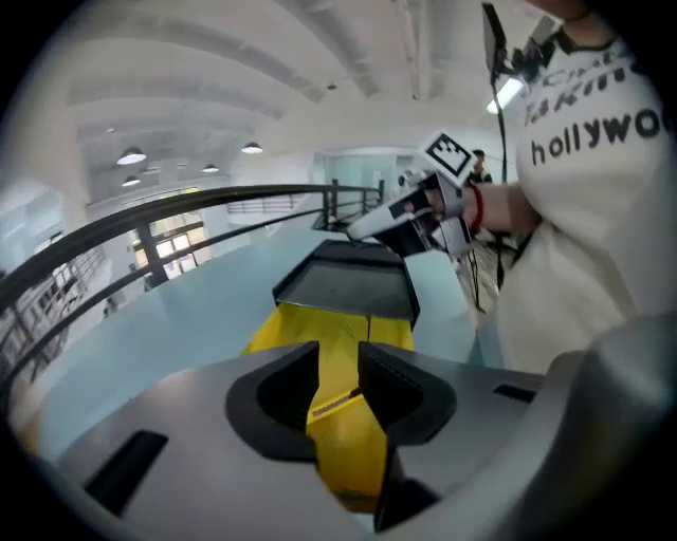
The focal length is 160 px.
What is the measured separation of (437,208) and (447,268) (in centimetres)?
40.7

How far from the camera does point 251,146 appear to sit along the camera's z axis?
395.2 centimetres

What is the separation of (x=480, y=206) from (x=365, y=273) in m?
0.23

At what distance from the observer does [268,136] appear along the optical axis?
4.79 meters

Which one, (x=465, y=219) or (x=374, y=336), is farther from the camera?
(x=374, y=336)

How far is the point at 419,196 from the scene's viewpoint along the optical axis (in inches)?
6.79

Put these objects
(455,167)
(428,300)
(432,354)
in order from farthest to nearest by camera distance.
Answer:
(428,300), (432,354), (455,167)

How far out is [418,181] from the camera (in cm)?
17.3

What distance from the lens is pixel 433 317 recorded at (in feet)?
0.99

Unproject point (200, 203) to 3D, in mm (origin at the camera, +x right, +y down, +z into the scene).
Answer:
(-656, -317, 586)

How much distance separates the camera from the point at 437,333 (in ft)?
0.87

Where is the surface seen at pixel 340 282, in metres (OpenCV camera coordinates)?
(0.003, 0.024, 0.295)

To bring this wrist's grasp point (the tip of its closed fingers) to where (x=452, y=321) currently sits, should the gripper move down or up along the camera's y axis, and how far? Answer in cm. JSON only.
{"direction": "down", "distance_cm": 5.6}

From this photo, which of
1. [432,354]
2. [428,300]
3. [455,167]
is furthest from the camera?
[428,300]

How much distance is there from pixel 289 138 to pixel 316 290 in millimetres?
6938

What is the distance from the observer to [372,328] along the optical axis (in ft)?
0.88

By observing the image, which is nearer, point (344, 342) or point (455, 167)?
point (455, 167)

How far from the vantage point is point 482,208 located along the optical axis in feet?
0.57

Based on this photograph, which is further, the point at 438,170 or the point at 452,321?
the point at 452,321

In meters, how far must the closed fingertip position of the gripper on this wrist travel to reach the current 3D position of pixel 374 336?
0.16

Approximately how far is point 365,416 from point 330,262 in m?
0.29

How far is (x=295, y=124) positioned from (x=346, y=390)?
276.61 inches

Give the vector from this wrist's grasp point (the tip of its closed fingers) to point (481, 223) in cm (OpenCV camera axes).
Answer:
(20.1, -12.1, 7.1)

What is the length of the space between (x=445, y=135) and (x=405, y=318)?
26.2 centimetres

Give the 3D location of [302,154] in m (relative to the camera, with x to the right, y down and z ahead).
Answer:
(-1.368, -4.335, 5.156)

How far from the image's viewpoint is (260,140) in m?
4.89
